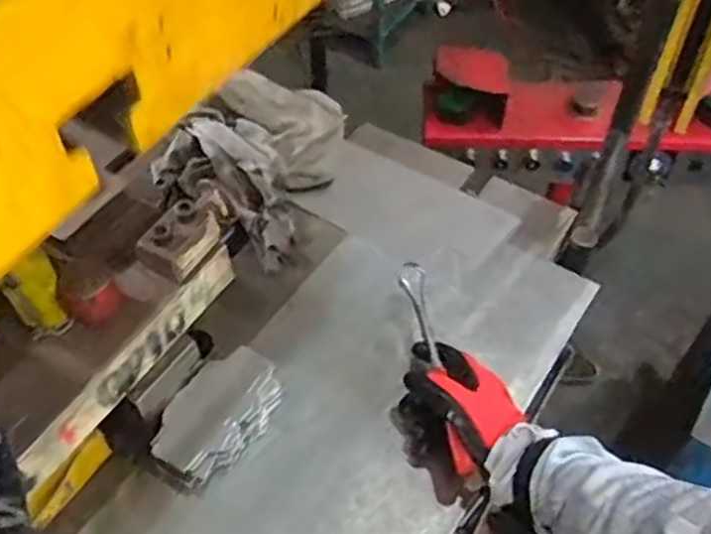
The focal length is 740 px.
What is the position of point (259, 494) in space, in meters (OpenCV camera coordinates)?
(-0.083, 0.197, 0.639)

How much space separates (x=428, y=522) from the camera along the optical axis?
63.0 cm

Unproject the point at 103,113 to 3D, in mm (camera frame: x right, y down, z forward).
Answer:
(-106, -64, 308)

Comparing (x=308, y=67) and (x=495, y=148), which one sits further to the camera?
(x=308, y=67)

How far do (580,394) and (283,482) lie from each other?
139.2cm

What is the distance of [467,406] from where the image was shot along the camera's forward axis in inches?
24.09

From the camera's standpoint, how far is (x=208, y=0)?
0.308m

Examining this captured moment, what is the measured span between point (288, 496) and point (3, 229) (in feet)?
1.420

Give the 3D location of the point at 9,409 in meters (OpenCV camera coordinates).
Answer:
(-0.291, 0.120, 0.616)

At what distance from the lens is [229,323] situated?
758 millimetres

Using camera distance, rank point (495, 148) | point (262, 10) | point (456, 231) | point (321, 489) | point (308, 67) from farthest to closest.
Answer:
point (308, 67), point (495, 148), point (456, 231), point (321, 489), point (262, 10)

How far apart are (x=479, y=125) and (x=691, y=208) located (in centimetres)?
56.4

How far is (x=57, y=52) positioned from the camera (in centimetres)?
25.3

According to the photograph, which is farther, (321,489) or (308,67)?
(308,67)

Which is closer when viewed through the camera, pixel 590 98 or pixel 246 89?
pixel 246 89

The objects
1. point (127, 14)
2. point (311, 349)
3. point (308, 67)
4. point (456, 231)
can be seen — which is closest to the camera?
point (127, 14)

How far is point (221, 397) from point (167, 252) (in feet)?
0.505

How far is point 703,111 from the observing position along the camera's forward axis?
1.295 m

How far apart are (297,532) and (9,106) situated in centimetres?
47.3

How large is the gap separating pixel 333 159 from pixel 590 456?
1.578 ft

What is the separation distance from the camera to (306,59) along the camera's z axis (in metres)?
1.699

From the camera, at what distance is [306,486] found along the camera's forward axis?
64.4 cm

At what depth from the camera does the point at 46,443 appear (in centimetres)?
55.2
